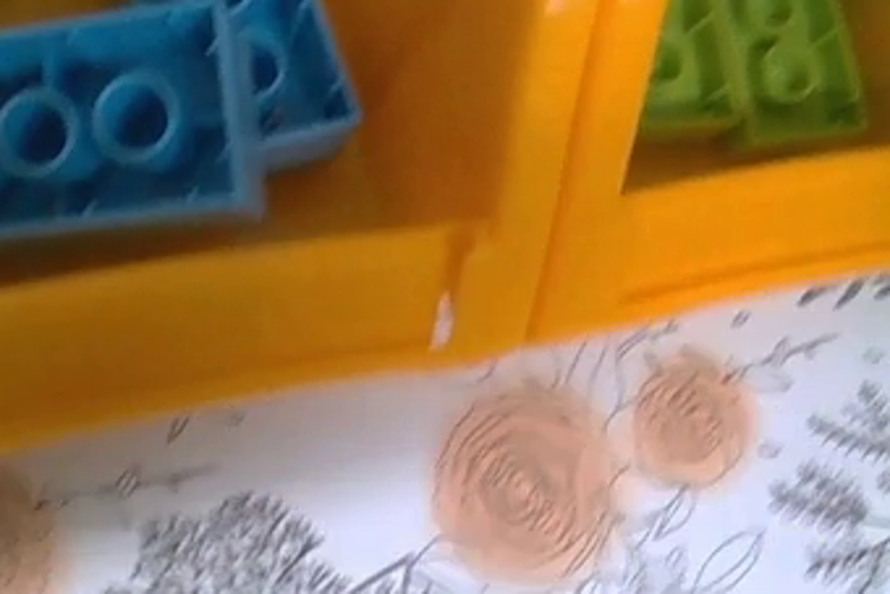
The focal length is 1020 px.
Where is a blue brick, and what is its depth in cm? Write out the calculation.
Position in the image: (103, 119)
Endpoints: (35, 26), (56, 232)
Apparent size = √((56 − 35)² + (232 − 26)²) = 207 px
True size ≈ 3.2 cm
Depth = focal length × true size / apparent size = 1020 × 3.2 / 207 = 15.8 cm
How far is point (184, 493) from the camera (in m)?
0.189
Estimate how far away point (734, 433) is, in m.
0.223
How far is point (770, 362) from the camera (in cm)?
22.8
